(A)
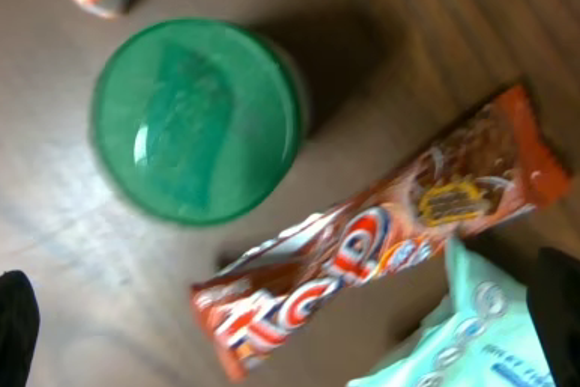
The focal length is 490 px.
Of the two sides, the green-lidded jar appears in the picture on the left.
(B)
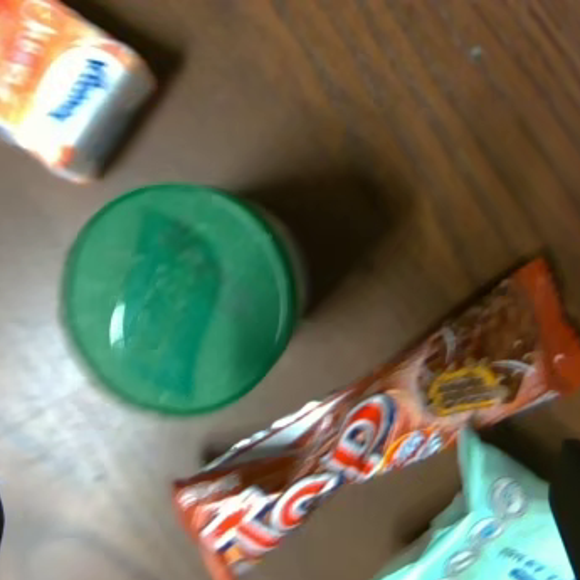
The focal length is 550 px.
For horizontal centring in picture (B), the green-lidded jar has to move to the right.
